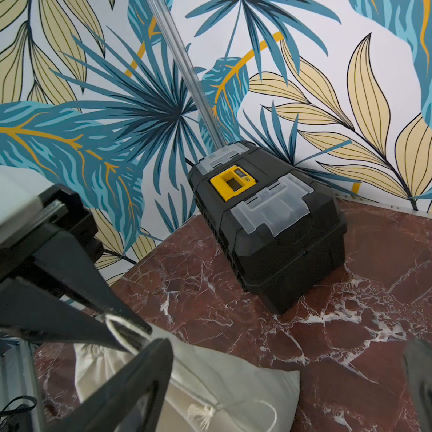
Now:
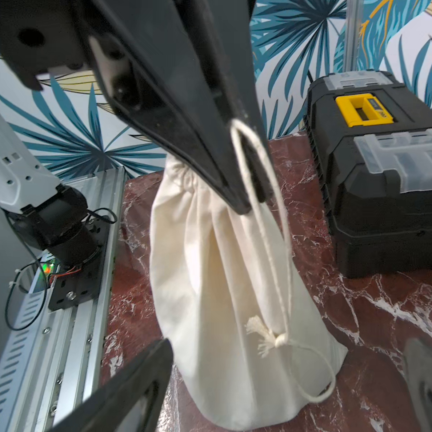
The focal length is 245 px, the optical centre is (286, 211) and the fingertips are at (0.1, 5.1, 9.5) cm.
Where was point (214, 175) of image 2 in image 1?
[108, 344]
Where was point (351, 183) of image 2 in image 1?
[239, 248]
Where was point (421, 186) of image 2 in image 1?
[285, 225]
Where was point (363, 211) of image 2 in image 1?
[258, 262]
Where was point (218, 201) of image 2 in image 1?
[120, 351]
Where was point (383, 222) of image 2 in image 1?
[276, 261]
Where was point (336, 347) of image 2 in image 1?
[289, 378]
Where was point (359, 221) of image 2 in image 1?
[260, 270]
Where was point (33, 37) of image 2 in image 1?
out of view
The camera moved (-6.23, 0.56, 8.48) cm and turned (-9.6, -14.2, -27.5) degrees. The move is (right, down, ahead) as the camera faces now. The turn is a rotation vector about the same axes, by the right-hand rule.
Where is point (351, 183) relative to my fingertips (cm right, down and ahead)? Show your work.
Match in image 1: (239, 248)
Lens distortion: small
Corrected for the turn = (239, 248) rotated by (9.6, 14.2, 27.5) degrees = (296, 197)
Disparity in x = 296 - 351 = -55 px
Pixels from centre = 296 - 286 = 10 px
Depth = (focal length * move right - pixels from centre * move ahead) / disparity = (245 * (-6.23) - 10 * 8.48) / (-55) = (-1526.35 - 84.8) / (-55) = -1611.15 / (-55) = 29.3 cm
Right of the camera: about 7.8 cm
Down from the camera: about -3.1 cm
Offset = (right, down, depth) - fingertips = (7.8, -3.1, 29.3) - (0.1, 5.1, 9.5) = (7.7, -8.2, 19.8) cm
Would the fingertips close on that exact spot? no
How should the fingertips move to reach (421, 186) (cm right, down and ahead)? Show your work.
Match in image 1: (285, 225)
Lens distortion: small
Corrected for the turn = (285, 225) rotated by (9.6, 14.2, 27.5) degrees = (348, 198)
Disparity in x = 348 - 421 = -73 px
Pixels from centre = 348 - 286 = 62 px
Depth = (focal length * move right - pixels from centre * move ahead) / disparity = (245 * (-6.23) - 62 * 8.48) / (-73) = (-1526.35 - 525.76) / (-73) = -2052.11 / (-73) = 28.1 cm
Right of the camera: about 15.4 cm
Down from the camera: about -2.7 cm
Offset = (right, down, depth) - fingertips = (15.4, -2.7, 28.1) - (0.1, 5.1, 9.5) = (15.3, -7.8, 18.6) cm
Would the fingertips close on that exact spot? no
